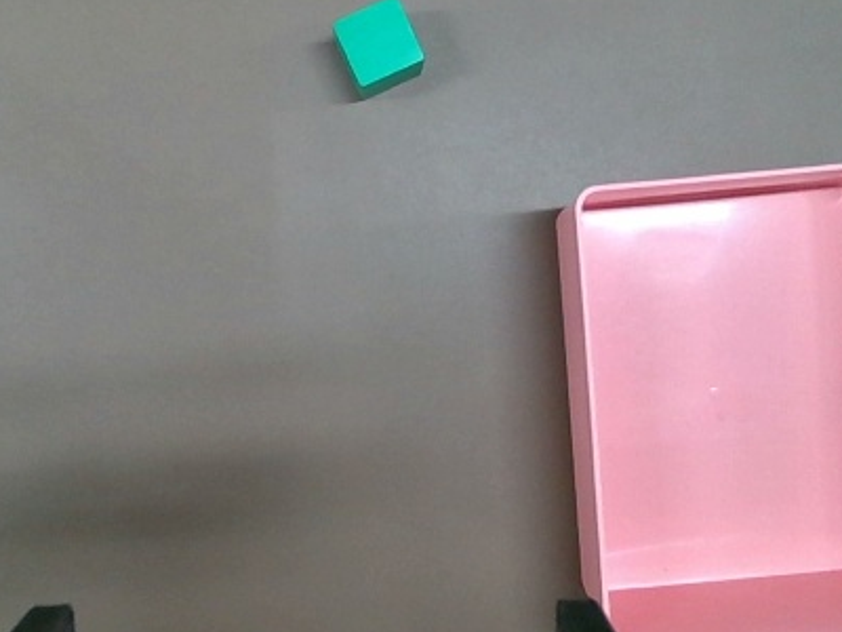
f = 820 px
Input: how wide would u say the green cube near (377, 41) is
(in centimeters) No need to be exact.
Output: 5 centimeters.
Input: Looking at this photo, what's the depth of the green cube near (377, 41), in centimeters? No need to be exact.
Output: 56 centimeters.
